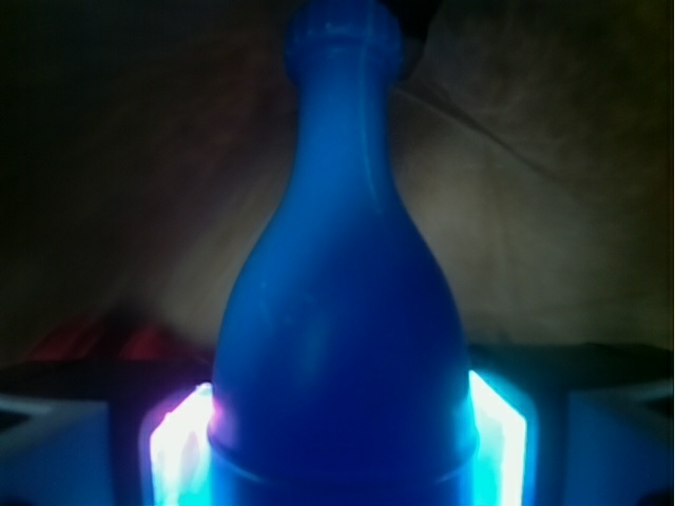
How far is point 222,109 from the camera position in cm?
9.2

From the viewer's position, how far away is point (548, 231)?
0.095m

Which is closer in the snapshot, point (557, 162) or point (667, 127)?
point (667, 127)

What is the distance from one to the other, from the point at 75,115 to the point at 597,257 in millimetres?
131

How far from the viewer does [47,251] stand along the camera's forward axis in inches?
3.17

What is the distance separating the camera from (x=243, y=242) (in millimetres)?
107

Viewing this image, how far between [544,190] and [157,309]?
0.388 feet

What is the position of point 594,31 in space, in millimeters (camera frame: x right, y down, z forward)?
(56, -47, 63)

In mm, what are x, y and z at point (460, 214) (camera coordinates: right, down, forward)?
(40, -13, 99)

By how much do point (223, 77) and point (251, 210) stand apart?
37 millimetres

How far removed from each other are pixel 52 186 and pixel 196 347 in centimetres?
5.8

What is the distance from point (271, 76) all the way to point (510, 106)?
0.207 ft

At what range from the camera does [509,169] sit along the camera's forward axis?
0.314ft

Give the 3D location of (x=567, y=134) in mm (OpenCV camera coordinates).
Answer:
(65, -32, 86)

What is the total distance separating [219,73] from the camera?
0.264 ft

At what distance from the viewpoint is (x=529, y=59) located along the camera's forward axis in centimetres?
7.6

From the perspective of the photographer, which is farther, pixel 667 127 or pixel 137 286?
pixel 137 286

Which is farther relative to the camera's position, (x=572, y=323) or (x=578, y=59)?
(x=572, y=323)

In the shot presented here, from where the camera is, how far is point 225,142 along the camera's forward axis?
9.9 cm

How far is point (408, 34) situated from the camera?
0.083 meters

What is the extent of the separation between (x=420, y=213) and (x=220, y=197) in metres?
0.059
